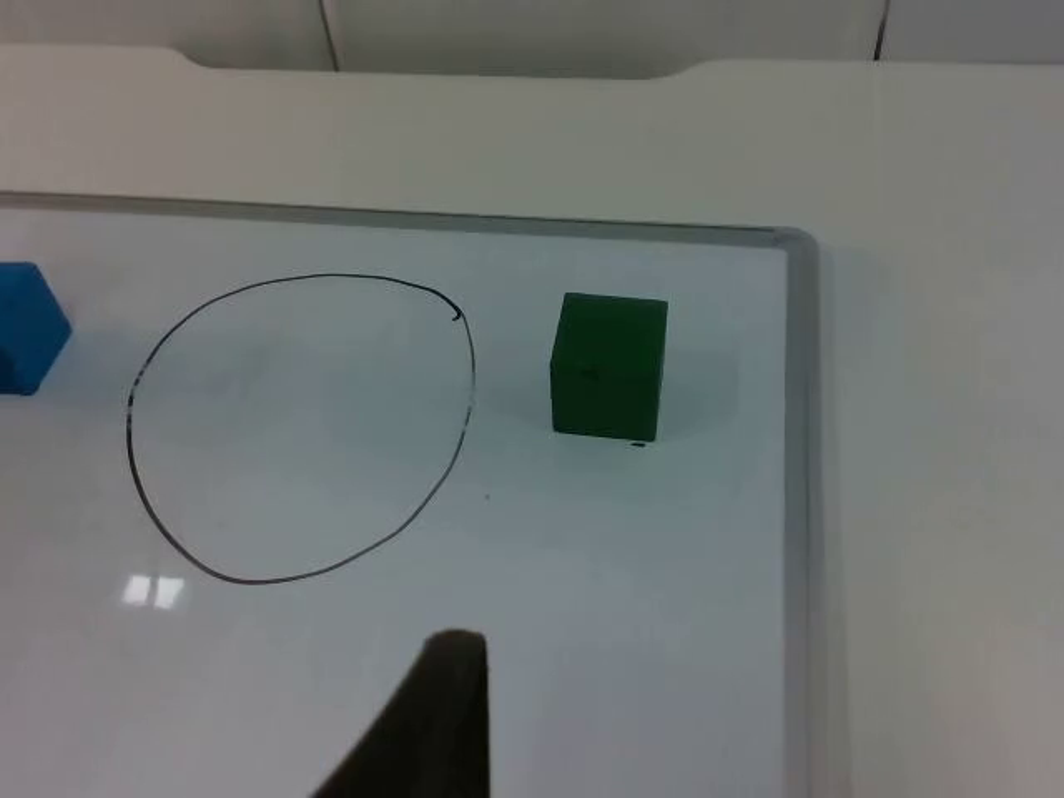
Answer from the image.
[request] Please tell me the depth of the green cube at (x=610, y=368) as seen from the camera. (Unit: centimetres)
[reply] 45.1 centimetres
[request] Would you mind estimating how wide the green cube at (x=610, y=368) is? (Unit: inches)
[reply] 2.0 inches
